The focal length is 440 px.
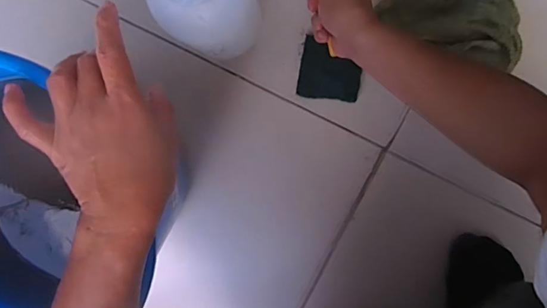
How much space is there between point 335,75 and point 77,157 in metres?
0.342

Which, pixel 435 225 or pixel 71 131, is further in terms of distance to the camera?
pixel 435 225

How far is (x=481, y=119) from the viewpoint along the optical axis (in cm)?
37.0

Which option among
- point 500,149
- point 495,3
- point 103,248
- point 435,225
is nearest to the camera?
point 103,248

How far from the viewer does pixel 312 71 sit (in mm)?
545

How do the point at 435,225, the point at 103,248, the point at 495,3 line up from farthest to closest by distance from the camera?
1. the point at 435,225
2. the point at 495,3
3. the point at 103,248

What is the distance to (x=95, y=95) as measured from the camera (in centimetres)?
28.5

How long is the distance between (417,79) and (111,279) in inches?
11.90

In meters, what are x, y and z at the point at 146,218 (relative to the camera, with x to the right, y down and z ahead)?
(-0.081, 0.041, 0.280)

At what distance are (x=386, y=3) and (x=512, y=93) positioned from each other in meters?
0.220

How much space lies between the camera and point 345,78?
1.776ft

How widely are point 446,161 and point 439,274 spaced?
15.2cm

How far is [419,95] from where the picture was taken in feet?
1.335

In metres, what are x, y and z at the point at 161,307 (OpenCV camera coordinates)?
(-0.152, 0.207, 0.598)

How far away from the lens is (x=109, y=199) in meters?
0.274

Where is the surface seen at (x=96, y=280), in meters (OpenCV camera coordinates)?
(-0.110, 0.078, 0.273)

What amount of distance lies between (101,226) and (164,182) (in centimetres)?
4.8

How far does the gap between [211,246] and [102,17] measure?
386 millimetres

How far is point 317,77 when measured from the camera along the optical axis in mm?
545

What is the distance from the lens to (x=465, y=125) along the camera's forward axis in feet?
1.263

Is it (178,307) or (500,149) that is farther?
(178,307)

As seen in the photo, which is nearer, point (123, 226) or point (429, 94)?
point (123, 226)

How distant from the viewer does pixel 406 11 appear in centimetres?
51.6
